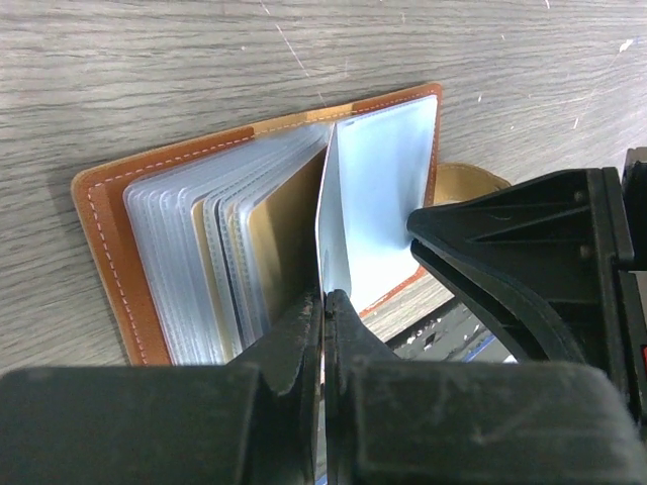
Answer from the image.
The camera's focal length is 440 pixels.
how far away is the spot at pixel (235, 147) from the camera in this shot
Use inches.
5.4 inches
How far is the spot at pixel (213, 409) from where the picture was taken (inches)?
1.3 inches
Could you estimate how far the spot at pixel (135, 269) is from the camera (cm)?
12.6 centimeters
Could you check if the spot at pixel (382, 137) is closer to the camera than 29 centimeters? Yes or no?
yes
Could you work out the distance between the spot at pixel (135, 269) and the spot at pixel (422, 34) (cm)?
14.8 centimeters
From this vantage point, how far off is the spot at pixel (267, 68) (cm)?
14.0 centimeters
